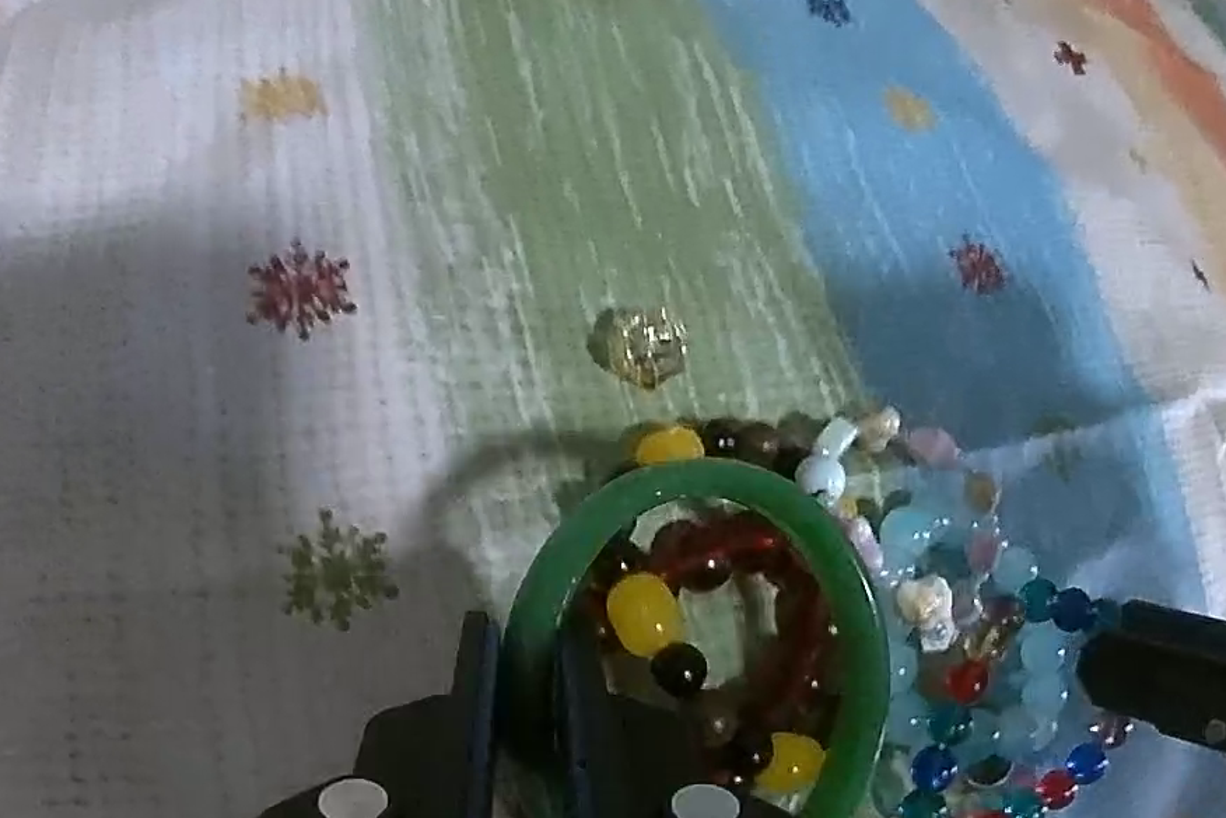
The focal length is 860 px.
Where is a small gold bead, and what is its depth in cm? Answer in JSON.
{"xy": [640, 345], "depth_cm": 18.8}
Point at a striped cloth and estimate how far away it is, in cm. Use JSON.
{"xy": [91, 489], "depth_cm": 14.5}
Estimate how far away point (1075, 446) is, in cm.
20.8
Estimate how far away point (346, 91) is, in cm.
20.0
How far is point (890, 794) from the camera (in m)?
0.153
